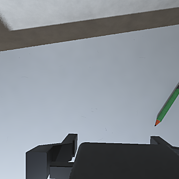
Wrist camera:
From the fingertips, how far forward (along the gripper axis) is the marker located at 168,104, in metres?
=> 0.18m
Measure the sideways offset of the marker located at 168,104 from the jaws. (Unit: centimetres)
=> 16cm right
